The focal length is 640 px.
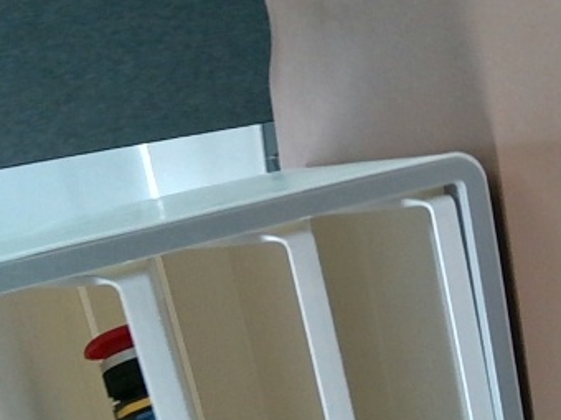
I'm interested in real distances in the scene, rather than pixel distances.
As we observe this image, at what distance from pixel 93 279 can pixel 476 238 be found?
160 mm

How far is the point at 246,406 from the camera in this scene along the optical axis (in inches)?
23.96

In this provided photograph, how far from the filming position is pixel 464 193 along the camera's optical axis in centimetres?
27.5

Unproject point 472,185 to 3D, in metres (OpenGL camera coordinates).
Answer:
(0.085, 0.011, -0.275)

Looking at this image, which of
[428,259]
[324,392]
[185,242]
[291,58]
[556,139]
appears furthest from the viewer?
[291,58]

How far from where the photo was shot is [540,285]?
26.0 cm

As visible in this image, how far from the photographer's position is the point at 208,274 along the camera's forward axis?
59.4cm

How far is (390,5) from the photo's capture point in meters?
0.354

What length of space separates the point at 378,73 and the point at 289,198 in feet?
0.543

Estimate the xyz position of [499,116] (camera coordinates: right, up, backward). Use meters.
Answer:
(0.093, 0.040, -0.265)

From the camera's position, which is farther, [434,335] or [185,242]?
[434,335]

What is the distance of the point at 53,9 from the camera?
2487 millimetres

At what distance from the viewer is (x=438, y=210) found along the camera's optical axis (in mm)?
278

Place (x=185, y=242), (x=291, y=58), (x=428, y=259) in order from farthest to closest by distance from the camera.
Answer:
1. (x=291, y=58)
2. (x=428, y=259)
3. (x=185, y=242)

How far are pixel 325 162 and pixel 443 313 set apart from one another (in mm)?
269

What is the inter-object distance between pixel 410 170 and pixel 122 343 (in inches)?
5.92

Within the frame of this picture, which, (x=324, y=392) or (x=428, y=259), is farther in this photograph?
(x=428, y=259)

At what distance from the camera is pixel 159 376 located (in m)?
0.256

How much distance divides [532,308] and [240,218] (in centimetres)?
13.4

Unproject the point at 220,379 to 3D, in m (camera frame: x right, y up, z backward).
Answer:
(-0.054, -0.158, -0.599)

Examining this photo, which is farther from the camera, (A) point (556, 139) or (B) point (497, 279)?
(B) point (497, 279)

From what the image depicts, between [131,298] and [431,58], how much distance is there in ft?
0.606

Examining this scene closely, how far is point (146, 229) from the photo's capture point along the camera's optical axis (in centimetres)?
24.7
